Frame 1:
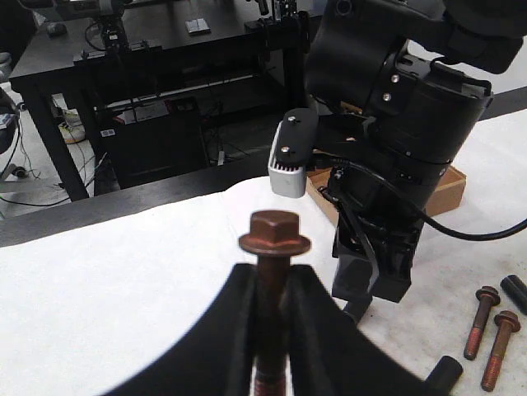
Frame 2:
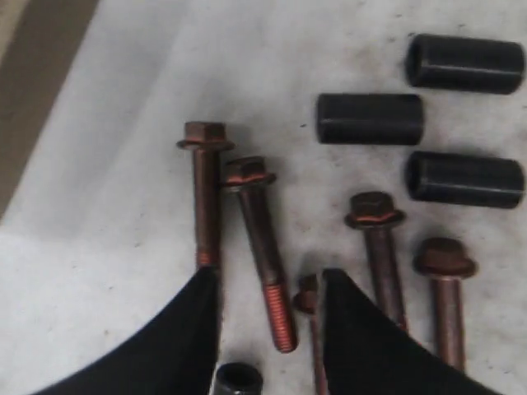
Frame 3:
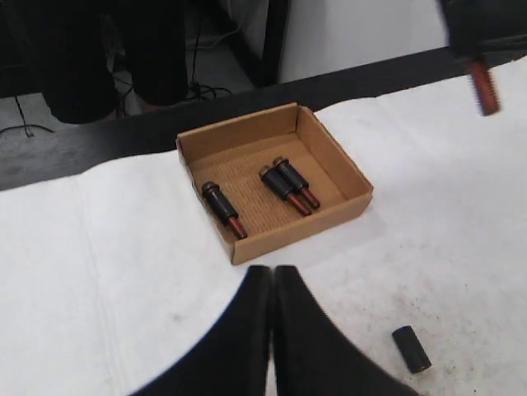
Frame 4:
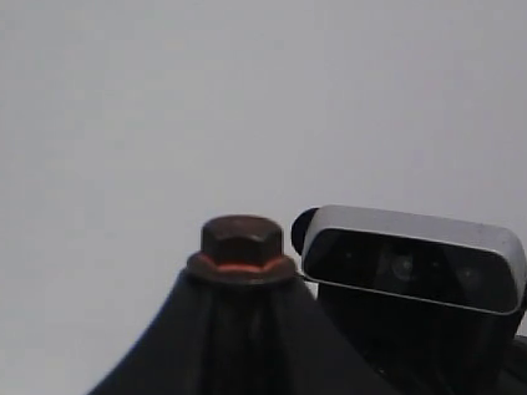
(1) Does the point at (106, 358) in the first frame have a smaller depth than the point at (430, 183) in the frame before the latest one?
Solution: yes
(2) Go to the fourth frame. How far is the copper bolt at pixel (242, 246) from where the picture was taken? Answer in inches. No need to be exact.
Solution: 4 inches
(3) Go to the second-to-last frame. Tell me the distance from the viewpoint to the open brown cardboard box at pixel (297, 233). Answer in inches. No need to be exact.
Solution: 15 inches
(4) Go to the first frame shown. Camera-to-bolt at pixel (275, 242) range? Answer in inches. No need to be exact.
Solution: 4 inches
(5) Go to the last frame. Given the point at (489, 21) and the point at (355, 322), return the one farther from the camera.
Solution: the point at (489, 21)
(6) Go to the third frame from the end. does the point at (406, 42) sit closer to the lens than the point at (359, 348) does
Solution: no
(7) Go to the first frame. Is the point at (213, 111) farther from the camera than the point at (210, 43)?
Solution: yes
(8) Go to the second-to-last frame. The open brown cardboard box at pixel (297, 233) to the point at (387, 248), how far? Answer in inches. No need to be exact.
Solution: 4 inches
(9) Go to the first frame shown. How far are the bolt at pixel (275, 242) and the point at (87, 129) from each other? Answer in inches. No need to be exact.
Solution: 86 inches
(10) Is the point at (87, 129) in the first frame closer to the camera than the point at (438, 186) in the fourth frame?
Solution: no
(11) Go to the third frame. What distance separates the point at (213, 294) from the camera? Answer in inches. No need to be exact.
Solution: 14 inches
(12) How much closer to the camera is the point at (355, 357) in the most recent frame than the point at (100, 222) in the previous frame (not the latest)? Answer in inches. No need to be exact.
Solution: 12 inches
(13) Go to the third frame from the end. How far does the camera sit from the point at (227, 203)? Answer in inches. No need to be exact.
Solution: 6 inches
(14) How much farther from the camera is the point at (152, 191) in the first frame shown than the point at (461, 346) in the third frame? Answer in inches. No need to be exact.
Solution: 10 inches
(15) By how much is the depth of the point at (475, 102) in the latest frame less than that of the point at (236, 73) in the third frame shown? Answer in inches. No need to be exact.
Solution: 50 inches
